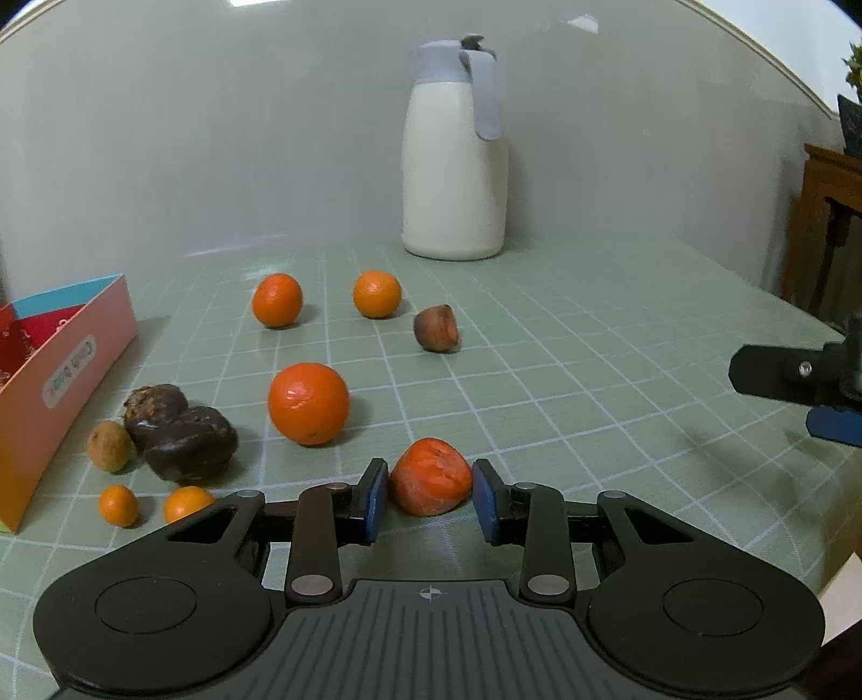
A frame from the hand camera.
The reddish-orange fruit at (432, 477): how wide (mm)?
31 mm

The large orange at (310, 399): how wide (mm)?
36 mm

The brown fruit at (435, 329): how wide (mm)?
27 mm

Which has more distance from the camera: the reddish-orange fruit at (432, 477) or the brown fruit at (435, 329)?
the brown fruit

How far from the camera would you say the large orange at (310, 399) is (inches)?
6.6 in

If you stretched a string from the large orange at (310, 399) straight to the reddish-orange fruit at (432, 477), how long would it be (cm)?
6.4 cm

